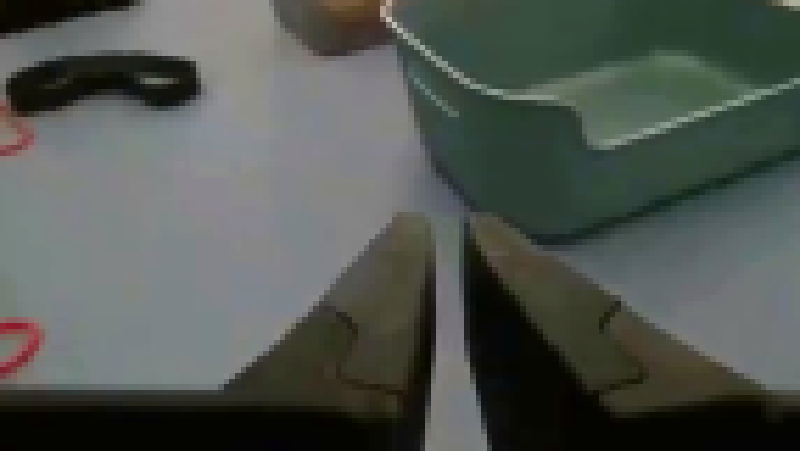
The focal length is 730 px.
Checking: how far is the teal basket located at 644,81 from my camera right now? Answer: The teal basket located at 644,81 sits about 42.0cm away.
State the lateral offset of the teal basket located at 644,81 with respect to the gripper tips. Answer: Best guess: 13.9cm to the right.
